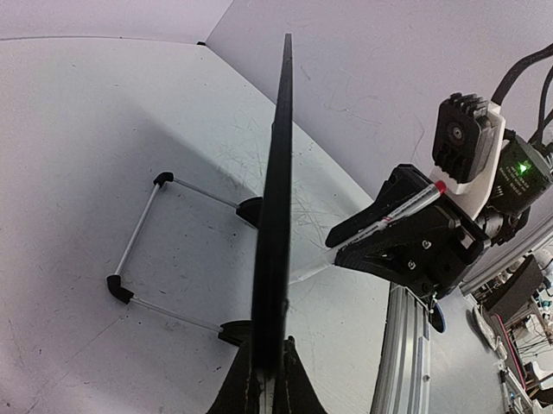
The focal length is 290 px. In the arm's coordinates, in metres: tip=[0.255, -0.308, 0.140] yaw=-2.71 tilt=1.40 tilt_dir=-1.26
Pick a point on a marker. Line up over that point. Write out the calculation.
Marker: pixel (423, 198)
Spot straight below the gripper: (154, 403)
Offset right in the picture ≈ 0.092 m
Offset up in the picture ≈ 0.103 m
Picture right, in the arm's axes = (cos(yaw), sin(yaw)) = (cos(-2.71), sin(-2.71)) = (-0.908, -0.418)
Picture up, in the arm's axes = (-sin(yaw), cos(yaw)) = (0.418, -0.908)
Move = offset right × picture right + offset up × picture up = 0.092 × (-0.908, -0.418) + 0.103 × (0.418, -0.908) = (-0.040, -0.132) m
Goal = tip + move = (0.255, -0.308) + (-0.040, -0.132) = (0.215, -0.440) m
Length of the move = √((-0.040)² + (-0.132)²) = 0.138 m
Lined up already (within 0.02 m)? 0.138 ≥ 0.02, so no
